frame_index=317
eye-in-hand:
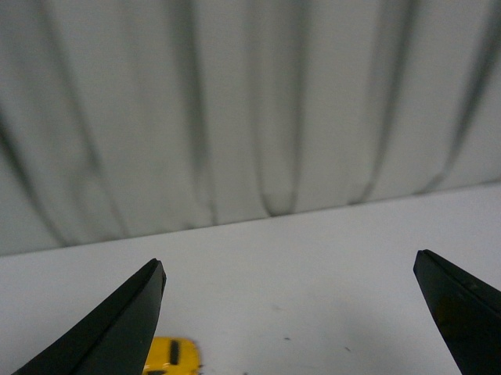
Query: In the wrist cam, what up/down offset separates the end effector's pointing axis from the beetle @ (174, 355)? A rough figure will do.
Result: Down 25 cm.
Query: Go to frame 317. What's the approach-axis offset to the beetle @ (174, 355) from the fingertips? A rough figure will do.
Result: About 12 cm.
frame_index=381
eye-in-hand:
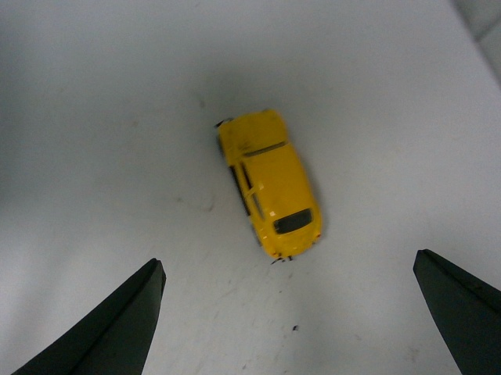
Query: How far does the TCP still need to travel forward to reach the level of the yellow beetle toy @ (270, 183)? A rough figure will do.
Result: About 9 cm.
